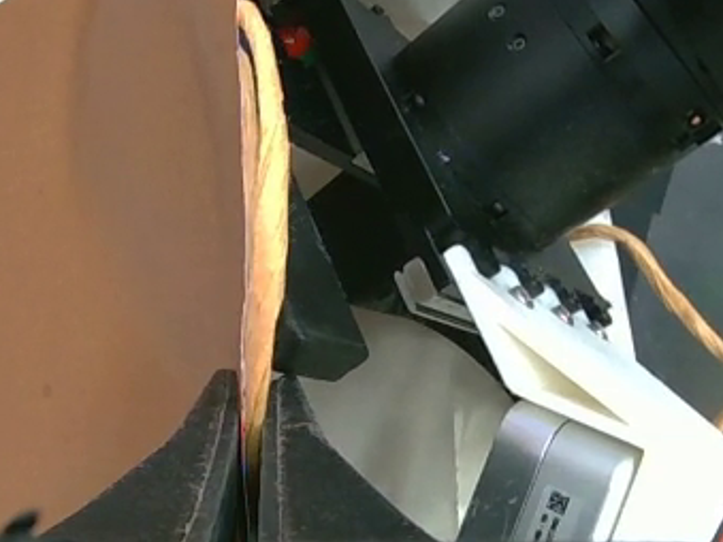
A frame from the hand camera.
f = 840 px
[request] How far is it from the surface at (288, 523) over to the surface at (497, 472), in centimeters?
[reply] 7.9 cm
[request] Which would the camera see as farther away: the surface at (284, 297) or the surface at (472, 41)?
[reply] the surface at (472, 41)
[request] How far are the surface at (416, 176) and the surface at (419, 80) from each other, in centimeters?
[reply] 2.7 cm
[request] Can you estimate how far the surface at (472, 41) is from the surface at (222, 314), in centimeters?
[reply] 7.6 cm
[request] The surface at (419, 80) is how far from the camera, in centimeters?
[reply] 17.9 cm
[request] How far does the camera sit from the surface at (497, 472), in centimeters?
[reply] 15.2 cm
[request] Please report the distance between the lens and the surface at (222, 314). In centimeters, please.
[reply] 14.6 cm
